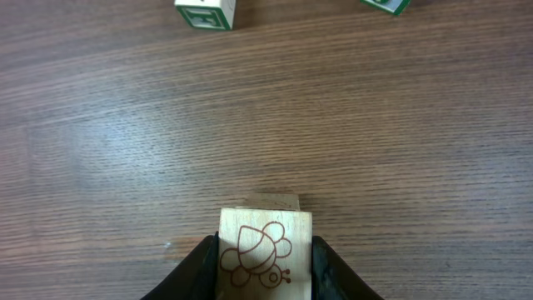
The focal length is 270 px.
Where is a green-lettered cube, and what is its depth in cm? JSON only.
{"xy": [208, 13], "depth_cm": 17.2}
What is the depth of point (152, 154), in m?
0.193
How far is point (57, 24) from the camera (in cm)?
20.7
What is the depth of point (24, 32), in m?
0.210
